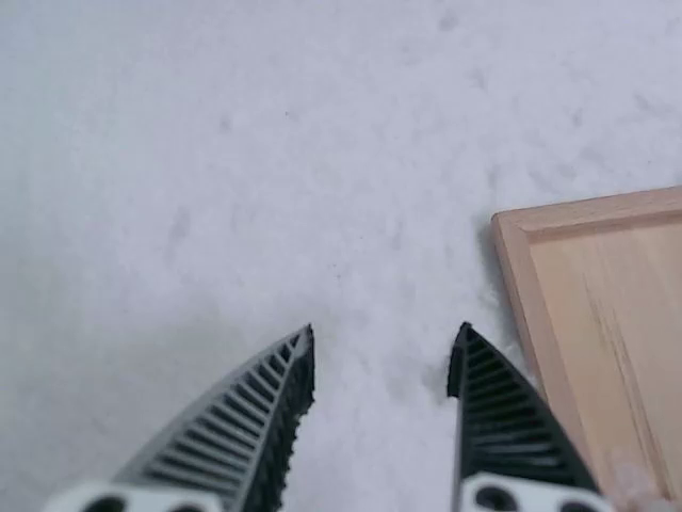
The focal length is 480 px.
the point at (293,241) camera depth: 17.5 cm
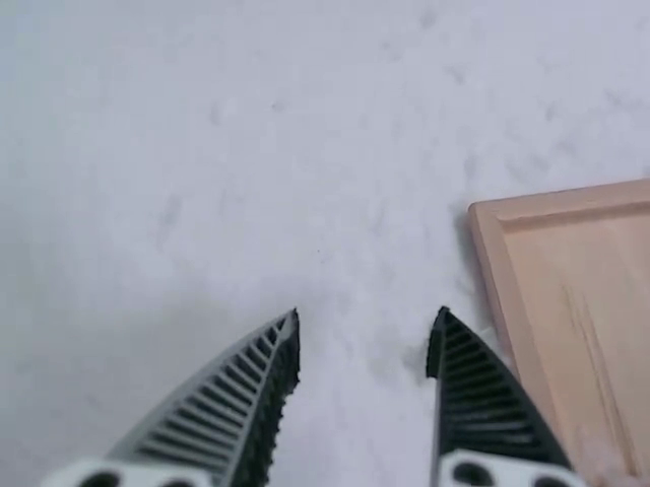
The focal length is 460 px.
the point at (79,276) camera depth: 17.2 cm
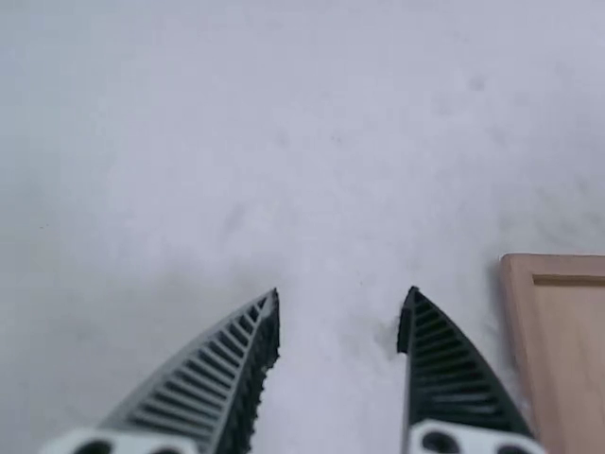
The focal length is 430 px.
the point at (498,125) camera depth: 20.5 cm
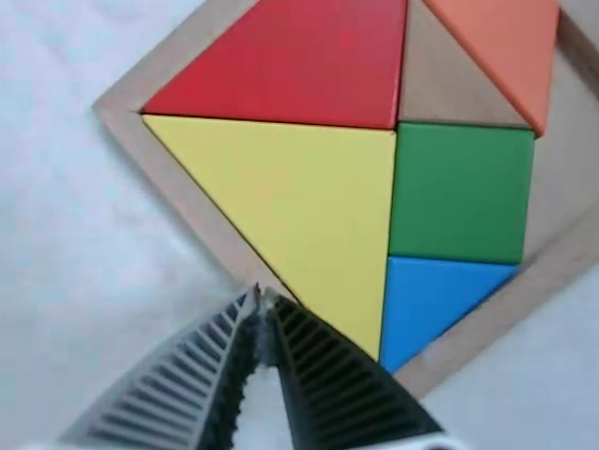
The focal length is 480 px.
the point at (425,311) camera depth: 12.3 cm
